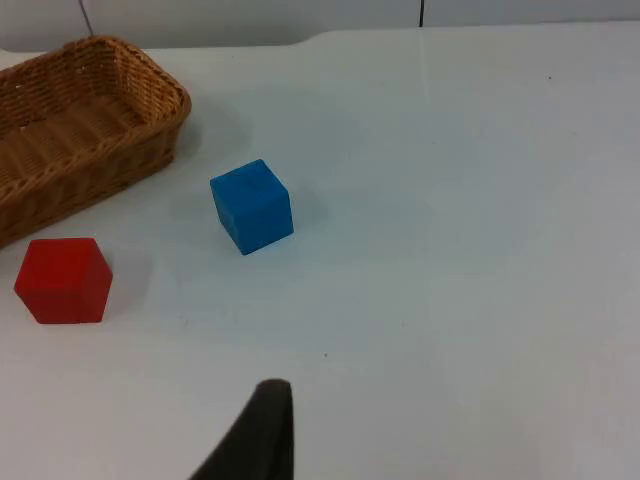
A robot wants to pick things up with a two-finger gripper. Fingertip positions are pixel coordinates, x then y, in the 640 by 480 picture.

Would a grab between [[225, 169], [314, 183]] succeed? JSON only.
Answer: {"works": false, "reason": "slips"}

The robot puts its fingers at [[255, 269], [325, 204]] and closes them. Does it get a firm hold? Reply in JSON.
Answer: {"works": false, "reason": "slips"}

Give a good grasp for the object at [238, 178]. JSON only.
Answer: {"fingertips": [[214, 229], [290, 196]]}

